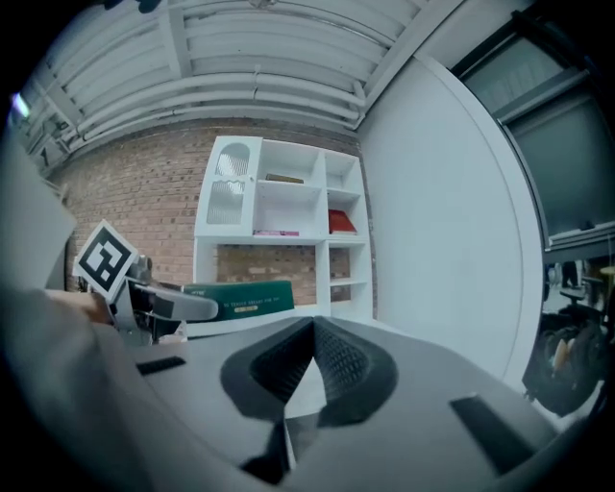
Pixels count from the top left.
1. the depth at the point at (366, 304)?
33.7 inches
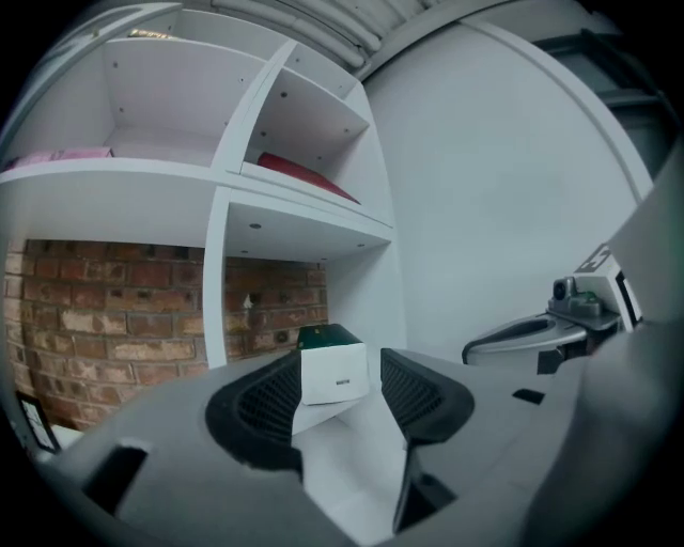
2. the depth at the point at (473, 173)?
16.3 inches
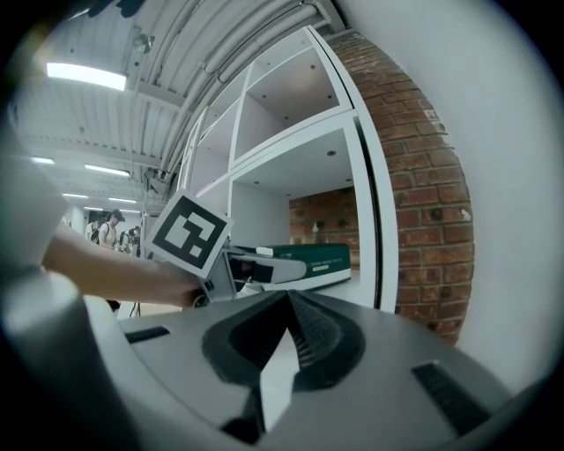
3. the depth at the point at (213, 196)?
18.0 inches
